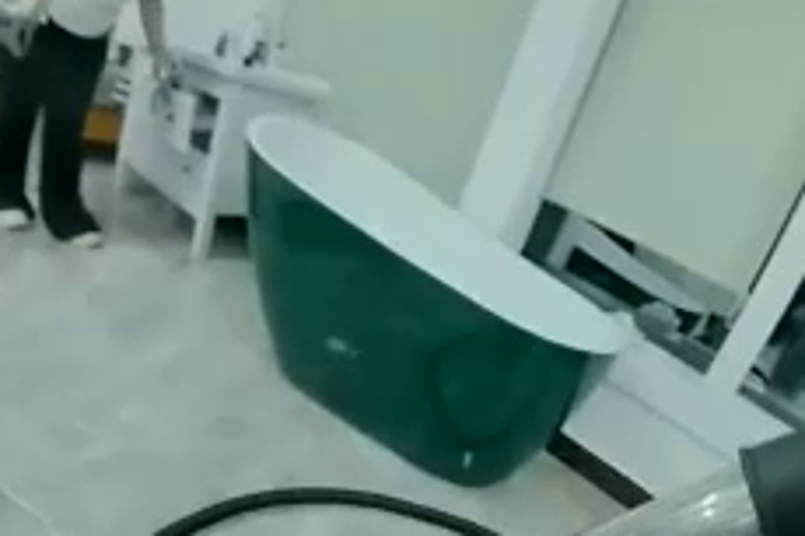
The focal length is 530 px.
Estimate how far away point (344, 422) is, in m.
1.466
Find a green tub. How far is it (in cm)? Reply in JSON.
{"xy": [407, 320], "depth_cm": 124.5}
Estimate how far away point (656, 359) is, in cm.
151.6
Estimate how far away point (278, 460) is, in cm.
122.9
